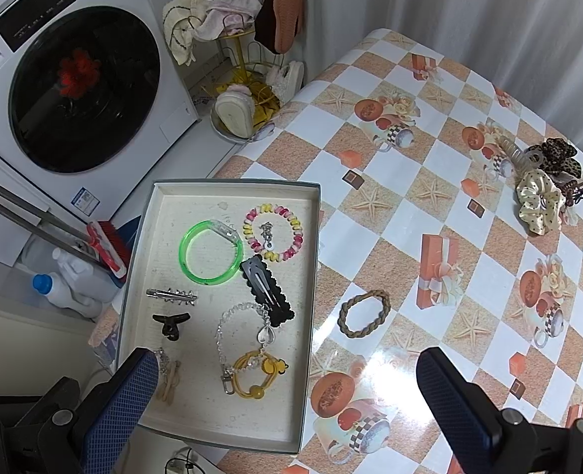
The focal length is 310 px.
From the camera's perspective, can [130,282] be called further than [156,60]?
No

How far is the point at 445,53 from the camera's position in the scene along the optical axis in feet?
2.036

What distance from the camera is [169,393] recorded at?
0.963ft

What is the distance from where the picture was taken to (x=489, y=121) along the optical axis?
1.411 ft

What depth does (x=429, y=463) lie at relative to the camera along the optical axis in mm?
252

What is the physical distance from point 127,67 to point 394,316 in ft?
2.963

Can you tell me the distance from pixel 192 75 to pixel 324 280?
1.249 meters

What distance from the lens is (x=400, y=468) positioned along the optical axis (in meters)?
0.253

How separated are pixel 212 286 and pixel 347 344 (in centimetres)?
16.2

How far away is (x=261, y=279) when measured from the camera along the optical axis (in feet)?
1.087

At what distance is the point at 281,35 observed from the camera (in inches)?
28.26

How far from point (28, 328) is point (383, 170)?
806 millimetres

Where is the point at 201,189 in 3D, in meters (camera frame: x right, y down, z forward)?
(-0.111, -0.060, 0.369)

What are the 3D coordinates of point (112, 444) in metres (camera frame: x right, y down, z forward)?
(-0.053, 0.060, 0.064)

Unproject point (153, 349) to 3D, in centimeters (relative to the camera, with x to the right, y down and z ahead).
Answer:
(-15.9, 12.7, 31.2)

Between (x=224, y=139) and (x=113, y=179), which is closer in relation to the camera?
(x=113, y=179)

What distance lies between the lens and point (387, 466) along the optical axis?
25.5 centimetres

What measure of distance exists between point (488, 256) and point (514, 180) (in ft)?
0.507

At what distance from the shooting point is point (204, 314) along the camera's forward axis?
32.4 centimetres

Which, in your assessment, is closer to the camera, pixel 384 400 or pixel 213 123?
pixel 384 400

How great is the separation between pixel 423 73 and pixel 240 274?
0.473m

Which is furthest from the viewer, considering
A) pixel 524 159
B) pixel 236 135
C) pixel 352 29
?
pixel 236 135

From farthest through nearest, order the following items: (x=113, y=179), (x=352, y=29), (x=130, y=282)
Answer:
(x=113, y=179), (x=352, y=29), (x=130, y=282)
